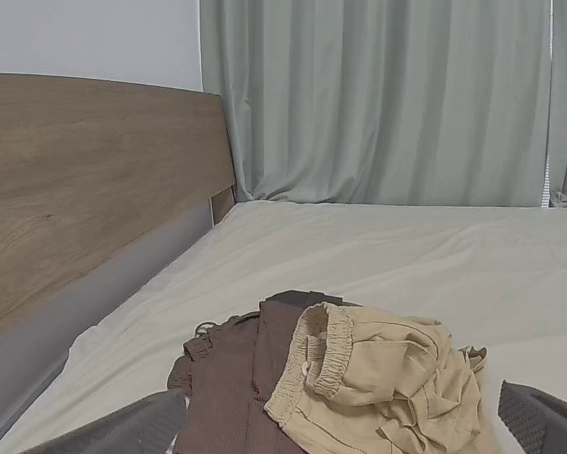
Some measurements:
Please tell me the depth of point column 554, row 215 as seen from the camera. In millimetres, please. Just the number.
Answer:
1140
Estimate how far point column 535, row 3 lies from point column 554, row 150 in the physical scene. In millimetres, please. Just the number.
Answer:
659
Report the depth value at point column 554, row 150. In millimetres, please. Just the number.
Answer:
1207
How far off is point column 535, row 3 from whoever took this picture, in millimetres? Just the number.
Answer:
1021
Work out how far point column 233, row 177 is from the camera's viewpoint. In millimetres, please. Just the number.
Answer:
1506
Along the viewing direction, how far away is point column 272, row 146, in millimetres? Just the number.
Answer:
1450
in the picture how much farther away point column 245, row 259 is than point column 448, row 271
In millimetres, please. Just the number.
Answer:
133
